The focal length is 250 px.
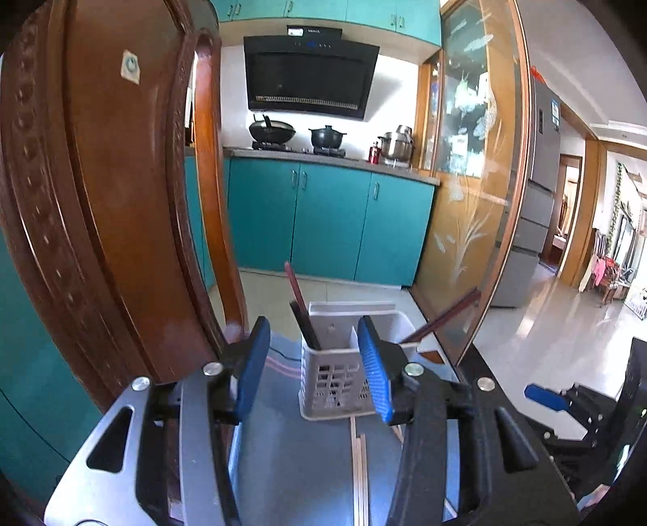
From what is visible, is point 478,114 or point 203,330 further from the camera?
point 478,114

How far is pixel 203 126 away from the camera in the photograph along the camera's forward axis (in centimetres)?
24.4

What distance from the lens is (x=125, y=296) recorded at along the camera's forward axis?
0.392ft

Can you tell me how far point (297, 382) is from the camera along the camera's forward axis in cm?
35.4

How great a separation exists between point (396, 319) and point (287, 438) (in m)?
0.213

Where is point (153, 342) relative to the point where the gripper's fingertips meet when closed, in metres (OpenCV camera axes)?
(-0.112, 0.023, 0.012)

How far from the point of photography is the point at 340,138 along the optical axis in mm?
1496

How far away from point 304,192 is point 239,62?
4.304 ft

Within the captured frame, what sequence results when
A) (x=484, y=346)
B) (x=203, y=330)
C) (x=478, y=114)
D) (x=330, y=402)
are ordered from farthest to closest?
(x=484, y=346), (x=478, y=114), (x=330, y=402), (x=203, y=330)

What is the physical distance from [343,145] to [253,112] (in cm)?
74.3

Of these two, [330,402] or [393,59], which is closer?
[330,402]

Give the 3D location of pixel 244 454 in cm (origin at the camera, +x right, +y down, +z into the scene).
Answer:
(-8.1, 22.6, 21.8)

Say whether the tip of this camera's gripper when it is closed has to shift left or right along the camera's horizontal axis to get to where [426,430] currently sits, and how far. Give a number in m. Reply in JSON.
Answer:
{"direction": "right", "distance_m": 0.028}

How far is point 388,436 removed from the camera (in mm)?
267

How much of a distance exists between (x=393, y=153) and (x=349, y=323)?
5.461 ft

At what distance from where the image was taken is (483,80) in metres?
0.778

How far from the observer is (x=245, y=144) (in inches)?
67.17

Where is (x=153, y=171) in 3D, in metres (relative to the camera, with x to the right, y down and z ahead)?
(-0.118, -0.066, 0.146)

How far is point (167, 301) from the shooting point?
0.167m

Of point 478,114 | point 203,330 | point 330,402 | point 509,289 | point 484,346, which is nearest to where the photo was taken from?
point 203,330

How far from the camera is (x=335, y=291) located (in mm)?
1532

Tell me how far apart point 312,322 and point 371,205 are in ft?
4.060

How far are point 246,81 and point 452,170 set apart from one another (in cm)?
150.7

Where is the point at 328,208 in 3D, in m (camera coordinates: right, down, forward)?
(0.085, -0.308, 1.426)

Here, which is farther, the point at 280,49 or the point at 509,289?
the point at 509,289

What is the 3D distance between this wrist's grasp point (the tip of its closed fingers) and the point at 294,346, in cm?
31.8

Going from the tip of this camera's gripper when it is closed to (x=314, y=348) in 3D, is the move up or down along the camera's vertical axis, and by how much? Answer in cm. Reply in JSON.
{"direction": "down", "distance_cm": 5.7}
